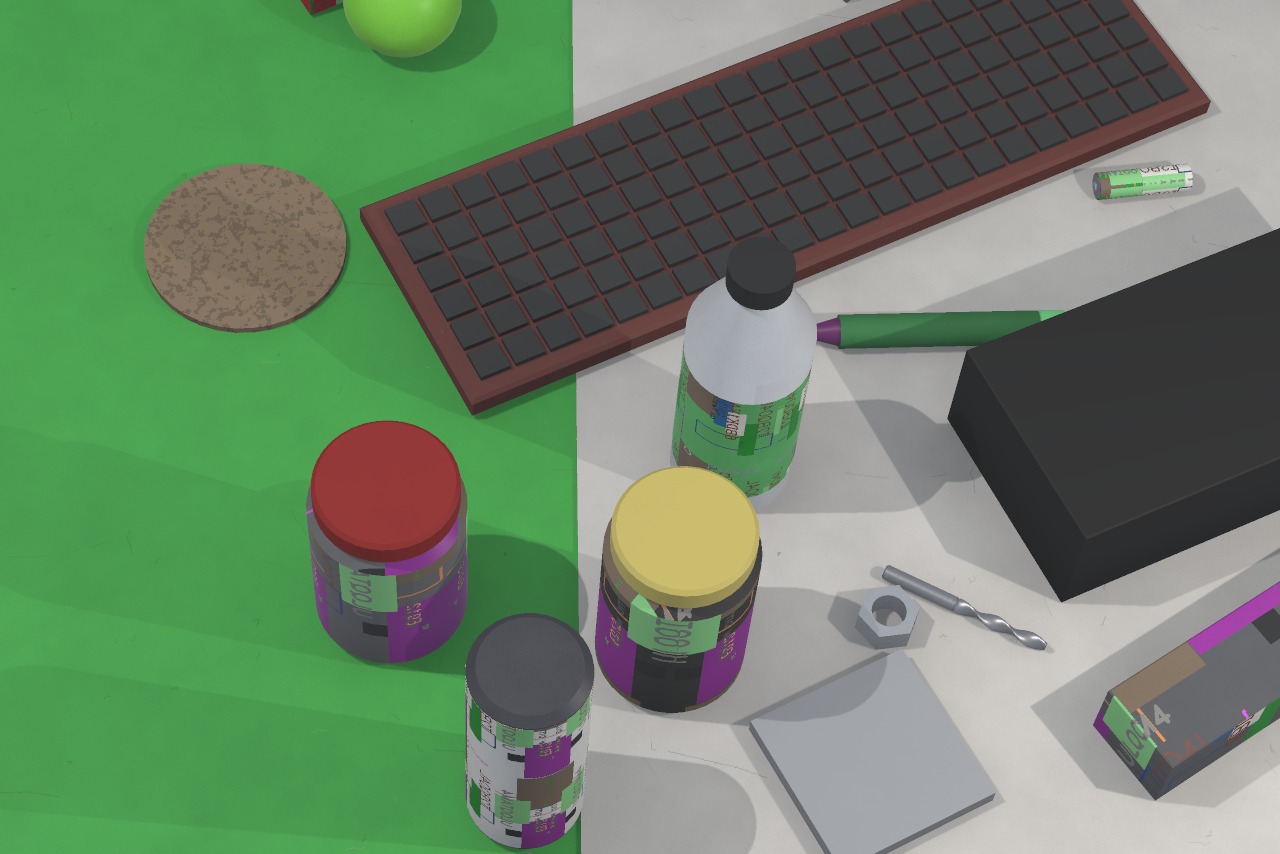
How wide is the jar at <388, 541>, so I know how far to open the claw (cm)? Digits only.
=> 7
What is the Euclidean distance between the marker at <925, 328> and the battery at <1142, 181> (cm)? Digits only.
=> 15
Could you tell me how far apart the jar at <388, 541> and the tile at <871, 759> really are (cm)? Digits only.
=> 25
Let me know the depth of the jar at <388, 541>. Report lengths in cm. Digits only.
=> 118
